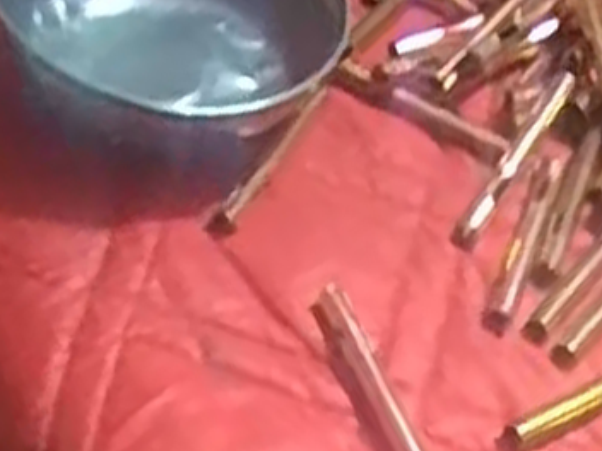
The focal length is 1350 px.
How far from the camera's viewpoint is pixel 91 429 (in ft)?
1.414

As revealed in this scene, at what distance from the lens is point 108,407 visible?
0.435 metres

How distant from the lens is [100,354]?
451 mm

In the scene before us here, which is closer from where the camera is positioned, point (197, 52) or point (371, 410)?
point (371, 410)

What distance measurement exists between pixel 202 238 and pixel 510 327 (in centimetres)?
11.4

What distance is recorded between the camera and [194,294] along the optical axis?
18.56 inches

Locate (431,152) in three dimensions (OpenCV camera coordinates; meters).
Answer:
(0.051, -0.029, 0.538)

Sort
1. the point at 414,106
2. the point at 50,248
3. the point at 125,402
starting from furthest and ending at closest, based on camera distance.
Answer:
the point at 414,106
the point at 50,248
the point at 125,402

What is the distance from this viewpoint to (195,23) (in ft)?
1.825

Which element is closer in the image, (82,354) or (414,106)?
(82,354)

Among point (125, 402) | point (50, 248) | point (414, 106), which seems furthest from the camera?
point (414, 106)

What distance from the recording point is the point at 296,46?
549mm

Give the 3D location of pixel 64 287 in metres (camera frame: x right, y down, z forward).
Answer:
(-0.084, 0.022, 0.471)

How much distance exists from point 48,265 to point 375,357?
0.120 meters

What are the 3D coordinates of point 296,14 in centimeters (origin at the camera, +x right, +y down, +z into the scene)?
(-0.2, -8.6, 55.2)

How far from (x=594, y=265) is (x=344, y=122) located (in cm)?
11.0

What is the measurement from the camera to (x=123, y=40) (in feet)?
1.810

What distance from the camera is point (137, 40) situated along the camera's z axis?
55.1 centimetres

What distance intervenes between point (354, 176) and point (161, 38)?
103mm

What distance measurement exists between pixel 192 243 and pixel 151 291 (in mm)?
28

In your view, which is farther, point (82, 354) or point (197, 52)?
point (197, 52)

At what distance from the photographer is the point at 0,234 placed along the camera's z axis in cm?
48.8

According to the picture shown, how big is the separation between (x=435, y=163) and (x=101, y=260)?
0.142 meters
